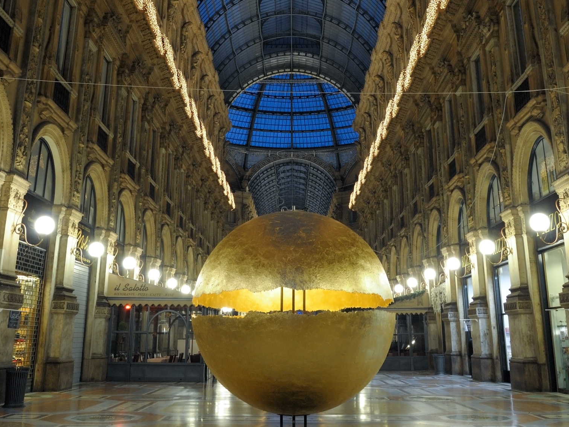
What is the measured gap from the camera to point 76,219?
53.0 feet

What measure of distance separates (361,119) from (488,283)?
29180mm

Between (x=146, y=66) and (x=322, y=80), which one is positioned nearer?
(x=146, y=66)

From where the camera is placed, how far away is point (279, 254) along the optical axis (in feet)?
17.8

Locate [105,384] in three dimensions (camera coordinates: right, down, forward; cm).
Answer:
(-602, 573, 1733)

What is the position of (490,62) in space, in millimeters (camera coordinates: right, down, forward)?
(7266, -5322, 18169)

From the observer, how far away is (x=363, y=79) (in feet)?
160

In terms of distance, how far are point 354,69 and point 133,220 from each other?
3262cm

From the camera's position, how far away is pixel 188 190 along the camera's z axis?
35.9m

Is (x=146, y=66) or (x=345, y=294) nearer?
(x=345, y=294)

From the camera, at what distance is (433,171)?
2493cm

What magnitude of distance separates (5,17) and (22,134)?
9.00 ft

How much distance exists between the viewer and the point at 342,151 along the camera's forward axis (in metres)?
67.5

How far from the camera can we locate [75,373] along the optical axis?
17.3 meters

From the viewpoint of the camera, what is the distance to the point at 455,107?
21.3m

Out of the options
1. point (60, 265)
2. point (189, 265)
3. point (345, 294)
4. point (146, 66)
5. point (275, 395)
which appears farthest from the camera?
point (189, 265)

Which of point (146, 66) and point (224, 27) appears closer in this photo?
point (146, 66)

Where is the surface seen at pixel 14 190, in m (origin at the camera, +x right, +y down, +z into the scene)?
(-6.47, -0.54, 12.35)

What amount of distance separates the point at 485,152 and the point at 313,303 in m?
12.6

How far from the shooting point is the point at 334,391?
211 inches

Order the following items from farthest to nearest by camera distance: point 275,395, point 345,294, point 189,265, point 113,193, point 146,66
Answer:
1. point 189,265
2. point 146,66
3. point 113,193
4. point 345,294
5. point 275,395

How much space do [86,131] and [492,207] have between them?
47.4 feet

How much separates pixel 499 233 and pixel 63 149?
14.5 metres
